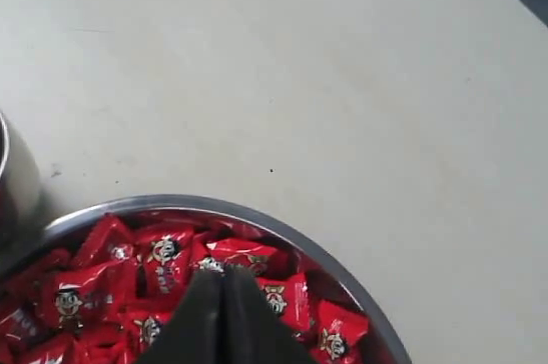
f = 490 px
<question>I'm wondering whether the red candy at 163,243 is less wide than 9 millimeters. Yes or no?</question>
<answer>No.</answer>
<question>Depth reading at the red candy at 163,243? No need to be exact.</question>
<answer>Approx. 227 millimeters.</answer>
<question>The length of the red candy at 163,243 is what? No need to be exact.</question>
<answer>Approx. 32 millimeters.</answer>
